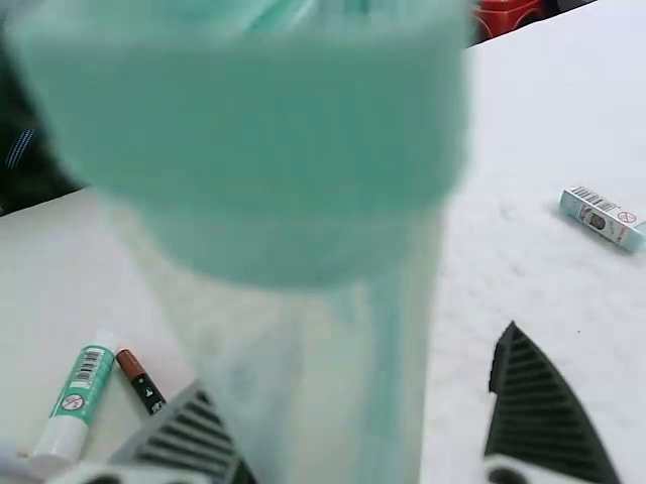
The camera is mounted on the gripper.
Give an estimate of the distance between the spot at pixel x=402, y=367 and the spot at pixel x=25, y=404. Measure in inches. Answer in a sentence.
distance from the spot at pixel x=402, y=367 to the spot at pixel x=25, y=404 is roughly 9.9 inches
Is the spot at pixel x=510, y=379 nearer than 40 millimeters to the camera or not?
No
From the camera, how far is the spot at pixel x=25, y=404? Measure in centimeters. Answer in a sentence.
The estimated depth of the spot at pixel x=25, y=404 from the camera is 28.8 centimeters.
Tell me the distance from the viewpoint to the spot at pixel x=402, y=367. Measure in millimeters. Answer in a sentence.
The estimated depth of the spot at pixel x=402, y=367 from the camera is 174 millimeters.
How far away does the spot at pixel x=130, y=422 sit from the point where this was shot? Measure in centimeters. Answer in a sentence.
Relative to the camera, the spot at pixel x=130, y=422 sits at a depth of 25.8 centimeters.
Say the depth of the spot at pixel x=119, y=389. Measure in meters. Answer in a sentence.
The estimated depth of the spot at pixel x=119, y=389 from the camera is 0.277 meters.
